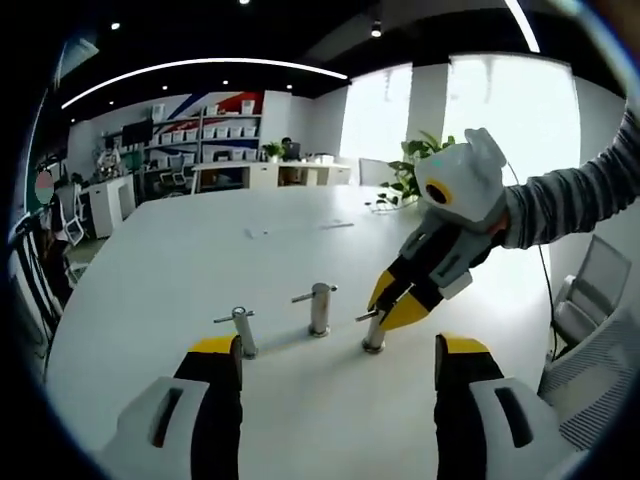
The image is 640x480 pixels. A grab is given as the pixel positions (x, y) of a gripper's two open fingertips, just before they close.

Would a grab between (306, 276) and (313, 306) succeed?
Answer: No

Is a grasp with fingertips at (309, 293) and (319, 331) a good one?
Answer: Yes

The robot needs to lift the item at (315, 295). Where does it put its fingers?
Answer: [[279, 315], [344, 304]]

